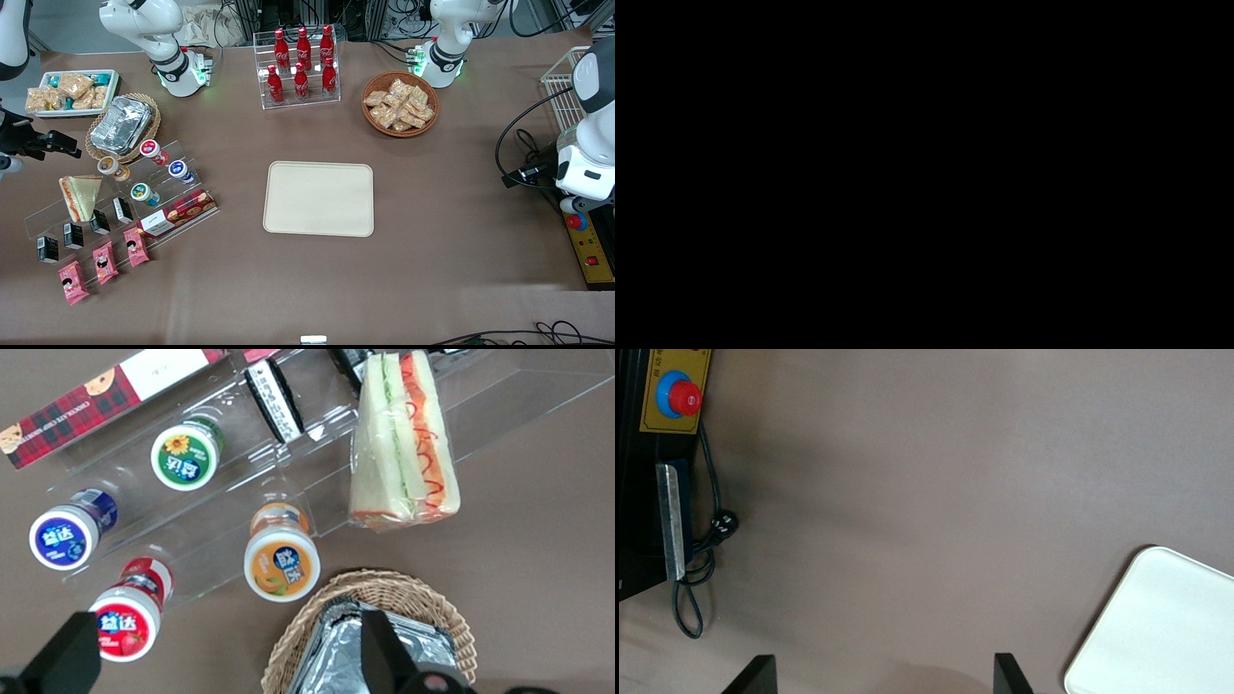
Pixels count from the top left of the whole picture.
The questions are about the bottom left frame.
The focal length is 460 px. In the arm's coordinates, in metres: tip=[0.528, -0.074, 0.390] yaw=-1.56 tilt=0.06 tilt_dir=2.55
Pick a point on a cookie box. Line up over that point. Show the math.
Cookie box: pixel (104, 399)
Where the gripper would land: (267, 445)
Offset right in the picture ≈ -0.148 m
Offset up in the picture ≈ 0.062 m
Picture right, in the arm's axes = (cos(yaw), sin(yaw)) = (cos(-1.56), sin(-1.56)) = (0.011, -1.000)
Picture up, in the arm's axes = (-sin(yaw), cos(yaw)) = (1.000, 0.011)
Move = offset right × picture right + offset up × picture up = -0.148 × (0.011, -1.000) + 0.062 × (1.000, 0.011) = (0.060, 0.149) m
Target = tip + move = (0.528, -0.074) + (0.060, 0.149) = (0.588, 0.075) m
Distance to move = √(0.060² + 0.149²) = 0.161 m
Lined up before the move (within 0.02 m)? 0.161 ≥ 0.02, so no
